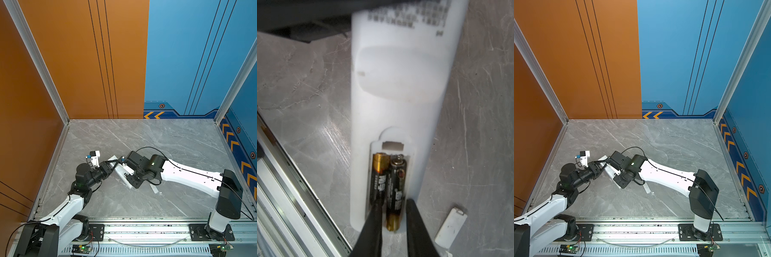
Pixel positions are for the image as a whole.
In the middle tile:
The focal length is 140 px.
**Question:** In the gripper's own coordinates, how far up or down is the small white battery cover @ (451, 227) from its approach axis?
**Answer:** In the eye-in-hand camera, the up/down gap between the gripper's aim and the small white battery cover @ (451, 227) is 13.8 cm down.

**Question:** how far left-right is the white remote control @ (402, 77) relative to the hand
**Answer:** For the fingers to line up with the white remote control @ (402, 77), the hand should shift 0.4 cm to the right.

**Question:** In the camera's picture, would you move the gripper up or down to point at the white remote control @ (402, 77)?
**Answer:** To point straight at the white remote control @ (402, 77), the robot's hand shifts in its camera picture up.

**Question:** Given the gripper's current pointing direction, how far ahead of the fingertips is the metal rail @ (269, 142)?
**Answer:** The approach depth from the fingertips to the metal rail @ (269, 142) is about 13.8 cm.

